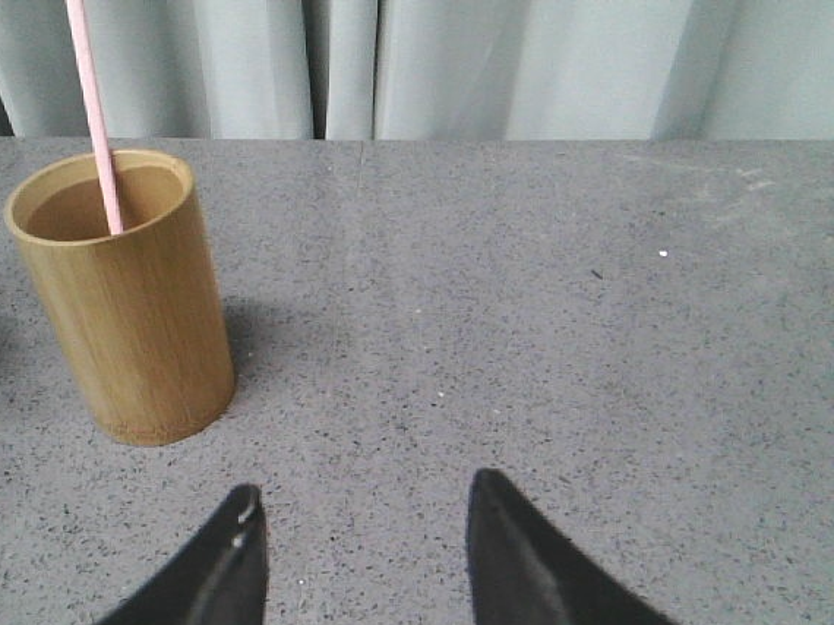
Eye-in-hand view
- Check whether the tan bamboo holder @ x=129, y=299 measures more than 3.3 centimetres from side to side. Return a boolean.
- true
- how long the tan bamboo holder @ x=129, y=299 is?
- 14.7 centimetres
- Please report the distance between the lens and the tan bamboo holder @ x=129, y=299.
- 30.9 centimetres
